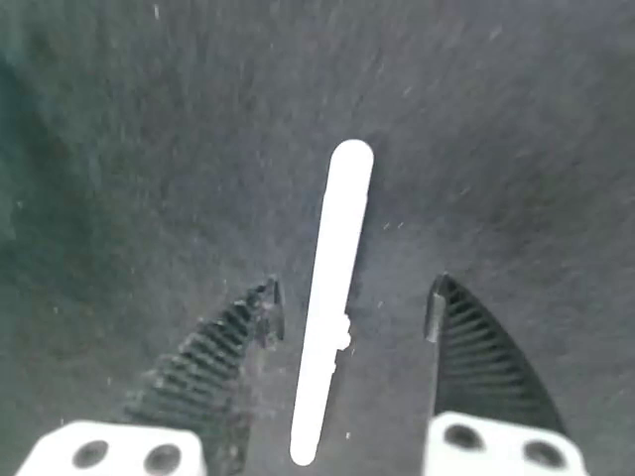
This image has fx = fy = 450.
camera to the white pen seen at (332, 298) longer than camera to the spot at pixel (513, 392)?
yes
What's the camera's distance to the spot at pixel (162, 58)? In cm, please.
Estimated at 12.2 cm.
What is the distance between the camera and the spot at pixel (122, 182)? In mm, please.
The camera is 143 mm from the spot at pixel (122, 182).
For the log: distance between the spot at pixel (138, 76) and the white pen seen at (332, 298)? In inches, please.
3.7 in or so.
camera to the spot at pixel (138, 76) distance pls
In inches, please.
The spot at pixel (138, 76) sits about 4.9 in away.
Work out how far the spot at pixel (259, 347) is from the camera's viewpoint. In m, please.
About 0.115 m.
